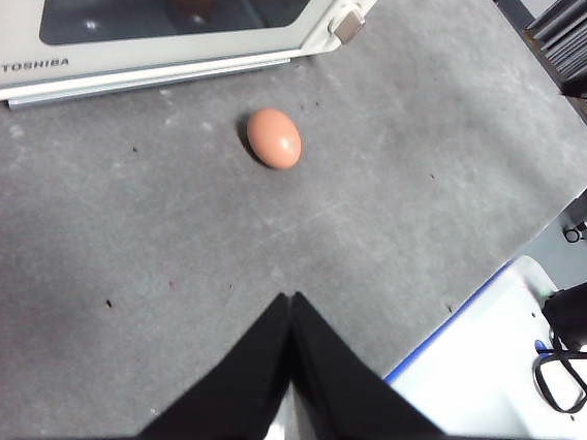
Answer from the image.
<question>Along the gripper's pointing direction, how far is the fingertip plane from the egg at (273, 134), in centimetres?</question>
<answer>29.8 centimetres</answer>
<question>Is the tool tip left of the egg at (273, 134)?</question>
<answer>No</answer>
